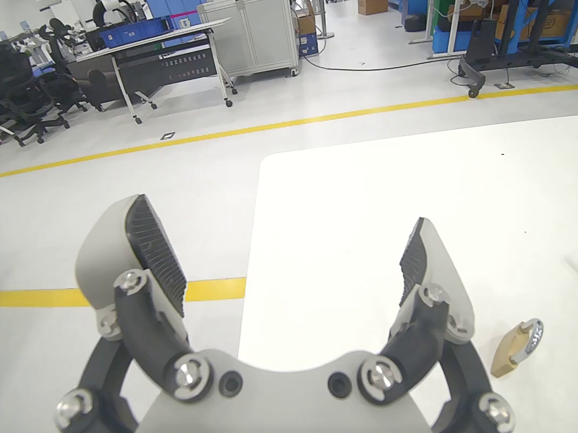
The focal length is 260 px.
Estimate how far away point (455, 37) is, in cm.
255.8
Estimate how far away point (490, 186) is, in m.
0.368
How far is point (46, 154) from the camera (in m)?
2.667
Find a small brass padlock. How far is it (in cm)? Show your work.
Position in the image: (523, 339)
Endpoints: (504, 335), (526, 357)
Size in pixels = √((526 - 504)² + (357 - 335)²) = 31 px
True size ≈ 2.6 cm
Distance = focal length × true size / size in pixels = 260 × 2.6 / 31 = 21.8 cm
